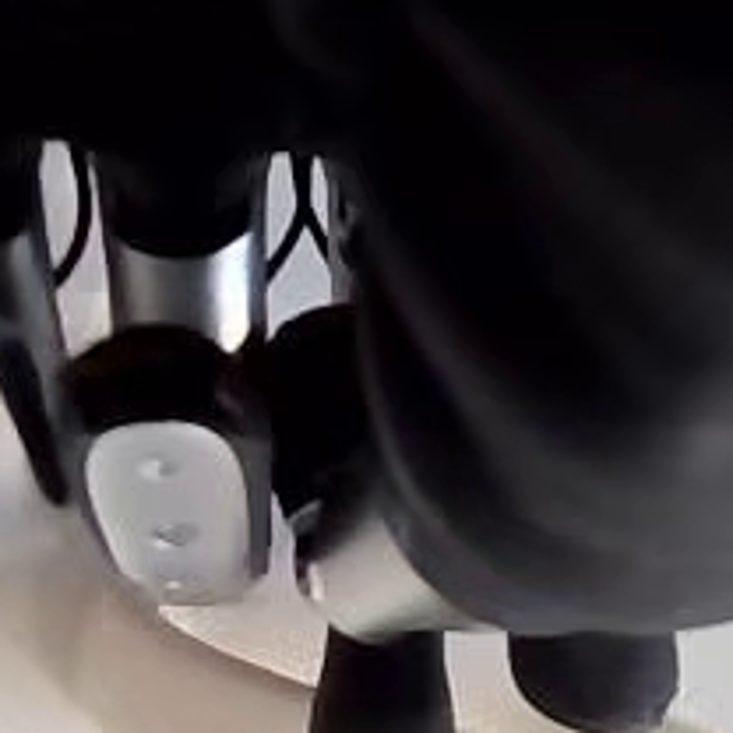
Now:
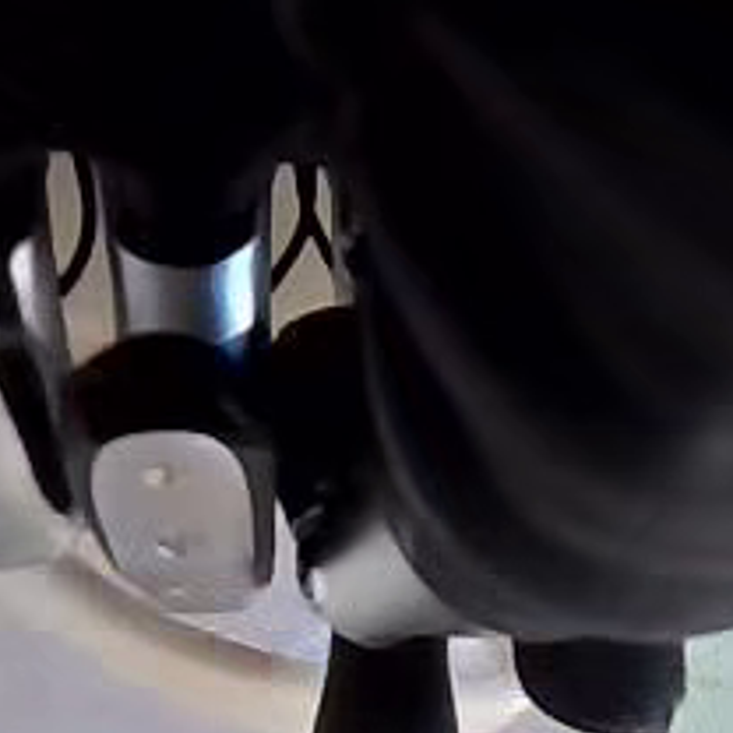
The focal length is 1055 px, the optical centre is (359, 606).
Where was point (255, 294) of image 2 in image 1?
on the gripper
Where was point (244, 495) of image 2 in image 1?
on the gripper
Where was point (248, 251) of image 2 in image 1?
on the gripper
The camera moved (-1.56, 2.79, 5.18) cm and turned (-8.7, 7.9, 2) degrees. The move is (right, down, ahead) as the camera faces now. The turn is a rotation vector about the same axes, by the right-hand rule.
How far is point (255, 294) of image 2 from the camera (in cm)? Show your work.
In image 1: it moves with the camera, so can't triangulate
Depth by eye ≈ 11.0 cm
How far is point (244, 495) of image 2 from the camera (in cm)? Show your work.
In image 1: it moves with the camera, so can't triangulate
Depth by eye ≈ 9.9 cm
